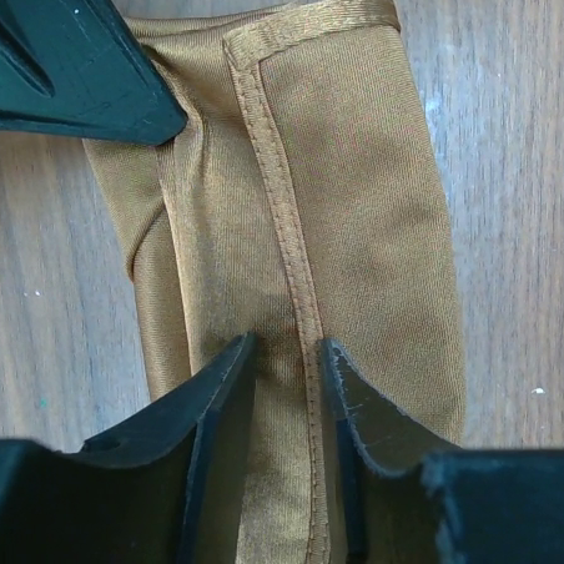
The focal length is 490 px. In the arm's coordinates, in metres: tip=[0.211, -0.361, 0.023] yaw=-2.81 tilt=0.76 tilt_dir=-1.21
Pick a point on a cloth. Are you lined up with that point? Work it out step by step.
Cloth: at (287, 221)
Spot straight below the gripper: (287, 348)
Gap right in the picture ≈ 0.001 m
Gap up in the picture ≈ 0.039 m
Picture right, in the arm's axes = (cos(yaw), sin(yaw)) = (cos(-2.81), sin(-2.81)) = (-0.946, -0.326)
Picture up, in the arm's axes = (-sin(yaw), cos(yaw)) = (0.326, -0.946)
Move = gap right × picture right + gap up × picture up = 0.001 × (-0.946, -0.326) + 0.039 × (0.326, -0.946) = (0.012, -0.037) m
New position = tip + move = (0.211, -0.361) + (0.012, -0.037) = (0.223, -0.398) m
Distance to move = √(0.012² + (-0.037)²) = 0.039 m
Lined up (within 0.02 m)? 0.039 ≥ 0.02, so no
